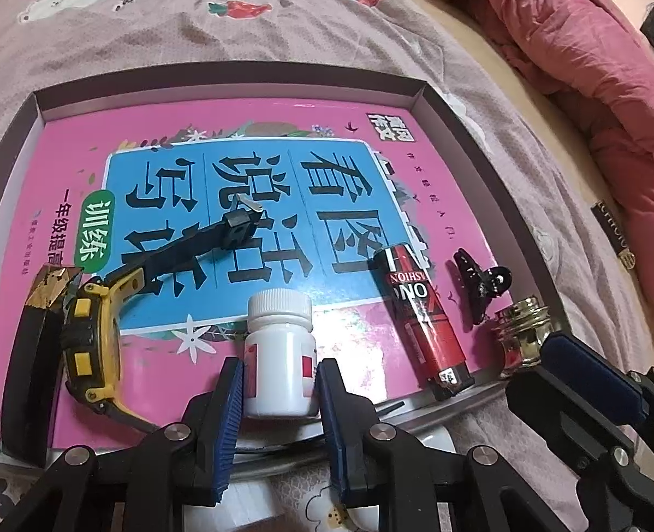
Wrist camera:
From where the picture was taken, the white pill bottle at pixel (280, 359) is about 110 mm away.
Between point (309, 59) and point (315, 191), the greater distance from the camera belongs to point (309, 59).
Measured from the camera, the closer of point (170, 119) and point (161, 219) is point (161, 219).
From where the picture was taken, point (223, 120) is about 197 mm away.
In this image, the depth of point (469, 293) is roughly 177 mm.
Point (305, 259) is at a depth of 162 mm.
